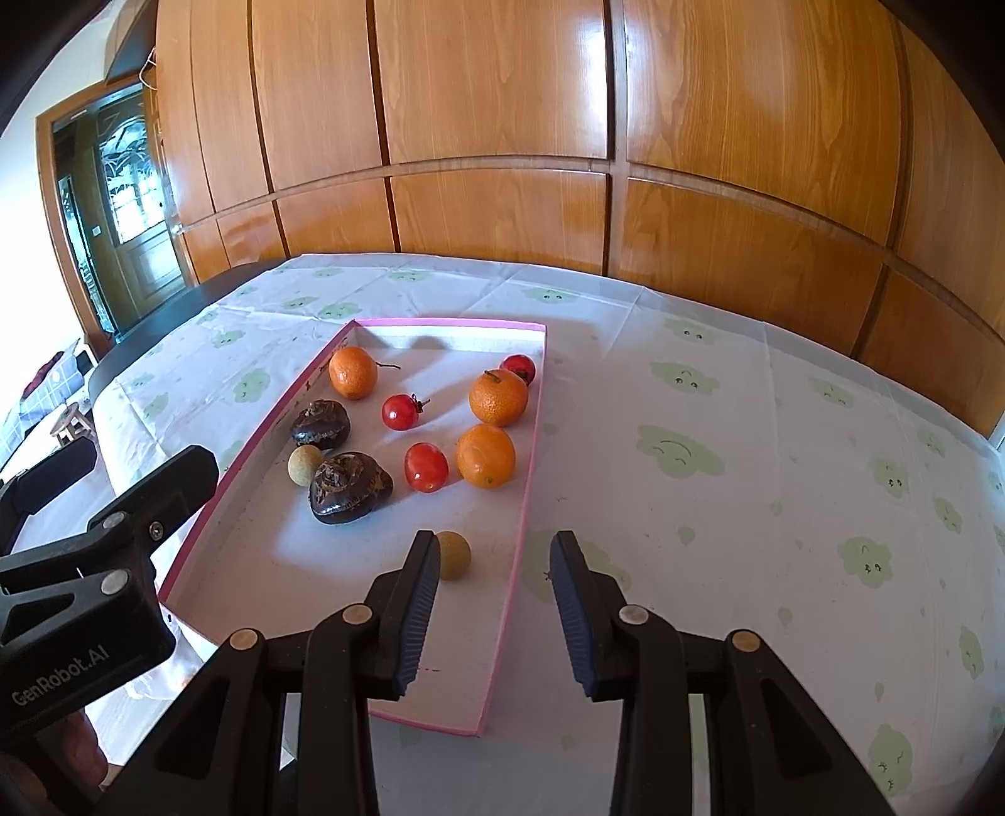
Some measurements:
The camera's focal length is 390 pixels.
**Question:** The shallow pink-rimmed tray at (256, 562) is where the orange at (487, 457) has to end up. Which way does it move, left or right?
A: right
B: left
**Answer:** B

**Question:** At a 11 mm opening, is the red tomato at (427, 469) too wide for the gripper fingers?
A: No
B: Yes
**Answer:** B

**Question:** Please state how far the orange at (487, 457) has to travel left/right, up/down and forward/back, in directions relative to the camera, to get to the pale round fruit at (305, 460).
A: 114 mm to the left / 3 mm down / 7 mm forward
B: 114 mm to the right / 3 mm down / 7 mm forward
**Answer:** A

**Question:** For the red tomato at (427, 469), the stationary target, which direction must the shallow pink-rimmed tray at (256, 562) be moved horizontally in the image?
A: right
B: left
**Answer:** A

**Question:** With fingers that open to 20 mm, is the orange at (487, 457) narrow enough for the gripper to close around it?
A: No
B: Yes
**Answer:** A

